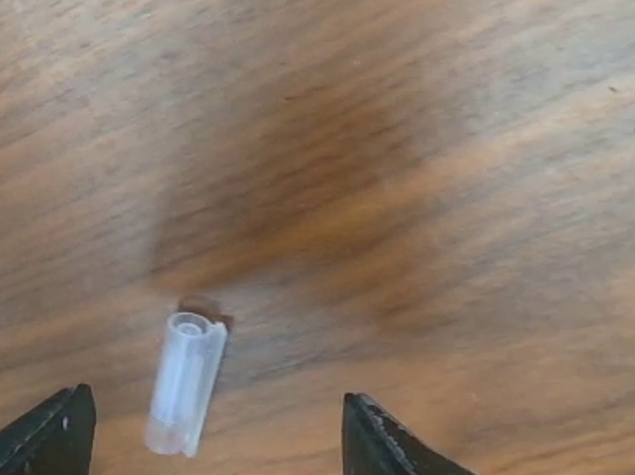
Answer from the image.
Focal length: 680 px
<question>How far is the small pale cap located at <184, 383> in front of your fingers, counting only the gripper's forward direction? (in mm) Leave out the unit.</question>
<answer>22</answer>
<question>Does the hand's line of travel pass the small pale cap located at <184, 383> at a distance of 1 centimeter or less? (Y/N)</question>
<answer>N.</answer>
